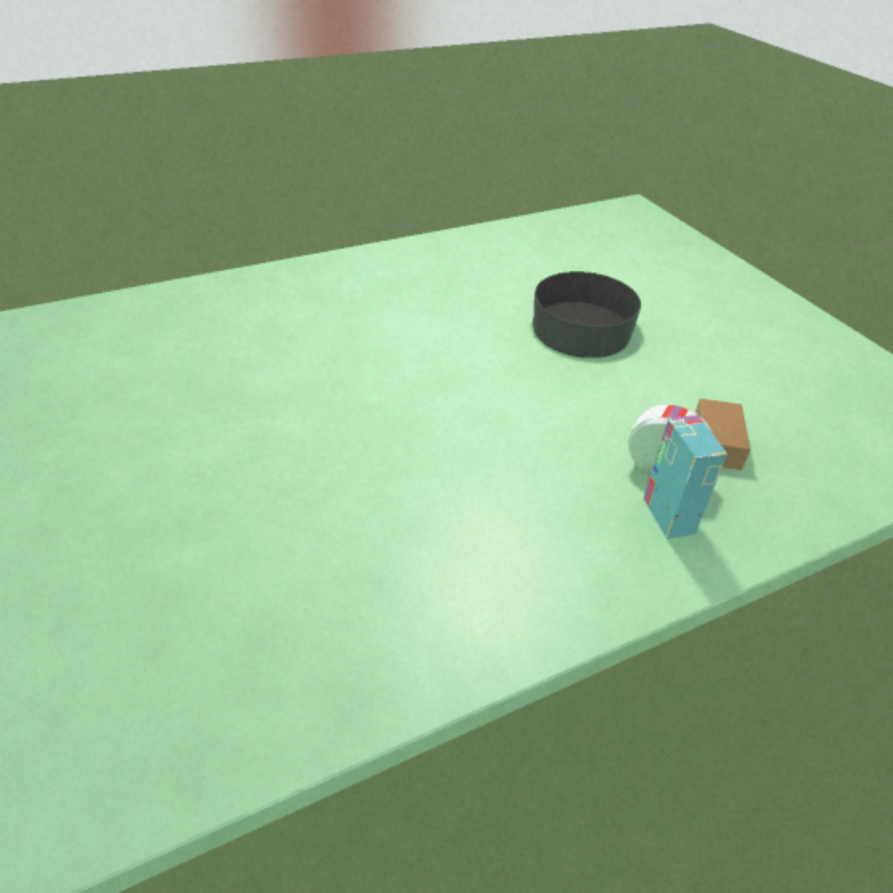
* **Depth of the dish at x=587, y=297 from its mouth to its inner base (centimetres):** 4.7 centimetres
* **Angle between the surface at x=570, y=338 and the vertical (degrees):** 5°
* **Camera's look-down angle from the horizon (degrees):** 42°
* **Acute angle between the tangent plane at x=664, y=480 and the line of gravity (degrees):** 0°
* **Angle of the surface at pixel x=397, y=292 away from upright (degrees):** 90°
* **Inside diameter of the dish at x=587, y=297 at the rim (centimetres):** 14.0 centimetres
